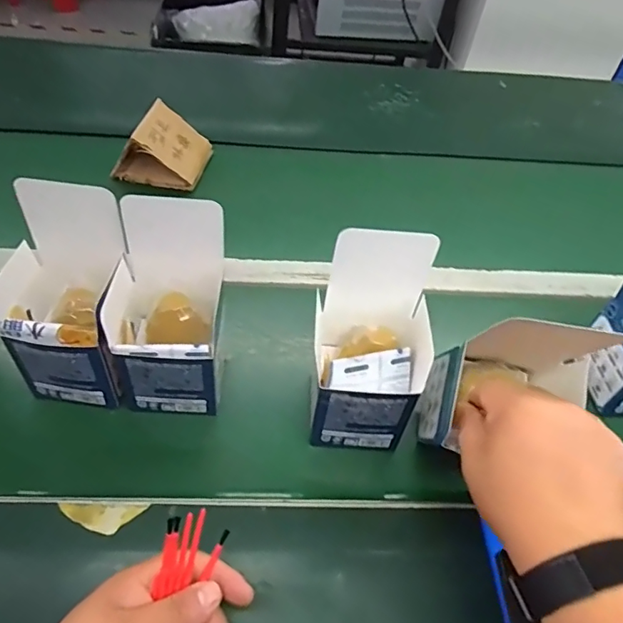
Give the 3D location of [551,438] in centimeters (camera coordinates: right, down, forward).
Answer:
(13.9, 7.4, 30.1)

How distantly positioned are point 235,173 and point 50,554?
22.38 inches

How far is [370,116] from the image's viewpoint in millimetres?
881

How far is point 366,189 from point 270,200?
16.4cm

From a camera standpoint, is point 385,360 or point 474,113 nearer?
point 385,360

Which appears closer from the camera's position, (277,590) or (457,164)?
(277,590)

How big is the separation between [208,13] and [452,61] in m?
1.14

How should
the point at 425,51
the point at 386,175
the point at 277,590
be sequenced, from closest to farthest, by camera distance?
the point at 277,590
the point at 386,175
the point at 425,51

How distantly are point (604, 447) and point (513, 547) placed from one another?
7.9 centimetres

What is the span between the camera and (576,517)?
11.17 inches

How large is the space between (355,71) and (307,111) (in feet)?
0.50

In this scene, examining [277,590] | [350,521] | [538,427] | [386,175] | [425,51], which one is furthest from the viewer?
[425,51]

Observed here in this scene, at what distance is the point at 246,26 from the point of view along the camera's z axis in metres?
2.38

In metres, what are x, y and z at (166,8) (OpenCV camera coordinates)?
(-0.662, -1.382, 2.300)

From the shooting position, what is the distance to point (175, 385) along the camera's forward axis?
1.420 feet

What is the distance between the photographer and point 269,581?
0.38 metres

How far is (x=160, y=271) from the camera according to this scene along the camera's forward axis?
1.495ft

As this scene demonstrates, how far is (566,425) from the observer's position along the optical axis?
304 mm

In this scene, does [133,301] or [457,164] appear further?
[457,164]

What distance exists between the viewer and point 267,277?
23.58 inches

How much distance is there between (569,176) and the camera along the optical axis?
33.45 inches

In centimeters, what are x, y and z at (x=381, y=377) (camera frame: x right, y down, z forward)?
(5.8, 5.5, 42.5)

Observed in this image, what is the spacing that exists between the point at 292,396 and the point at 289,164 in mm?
411
